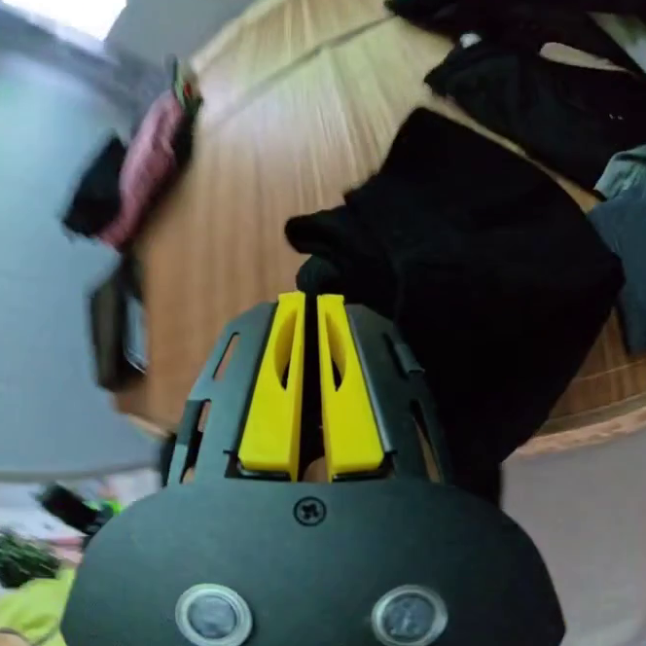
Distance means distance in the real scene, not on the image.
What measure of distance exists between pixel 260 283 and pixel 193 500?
0.454 meters

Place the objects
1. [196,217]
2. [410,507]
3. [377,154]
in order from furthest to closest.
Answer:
1. [196,217]
2. [377,154]
3. [410,507]

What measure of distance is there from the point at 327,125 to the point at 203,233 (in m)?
0.371

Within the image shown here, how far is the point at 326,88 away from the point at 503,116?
362 millimetres

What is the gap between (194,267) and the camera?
23.78 inches

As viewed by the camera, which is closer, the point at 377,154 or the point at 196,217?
the point at 377,154

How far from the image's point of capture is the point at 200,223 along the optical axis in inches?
23.96

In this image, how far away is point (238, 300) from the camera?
0.507 meters

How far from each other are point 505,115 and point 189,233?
70.8 centimetres

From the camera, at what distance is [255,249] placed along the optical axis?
0.495 metres

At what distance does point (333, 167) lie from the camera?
1.364 ft

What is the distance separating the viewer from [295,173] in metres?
0.458

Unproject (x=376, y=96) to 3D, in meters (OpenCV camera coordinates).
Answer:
(0.096, -0.397, 0.379)

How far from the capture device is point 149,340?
2.326 feet

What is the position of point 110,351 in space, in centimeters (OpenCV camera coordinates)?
(-62.4, 9.2, 66.2)

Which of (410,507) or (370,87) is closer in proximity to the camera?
(410,507)

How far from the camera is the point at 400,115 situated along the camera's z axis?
356mm

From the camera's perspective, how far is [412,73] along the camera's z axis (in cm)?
34.4

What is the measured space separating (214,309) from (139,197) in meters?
0.601

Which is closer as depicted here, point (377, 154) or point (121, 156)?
point (377, 154)

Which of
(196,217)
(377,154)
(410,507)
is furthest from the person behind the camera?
(196,217)

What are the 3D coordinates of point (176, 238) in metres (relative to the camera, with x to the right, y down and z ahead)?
(-0.403, -0.228, 0.667)

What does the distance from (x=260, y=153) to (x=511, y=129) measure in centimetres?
48.4
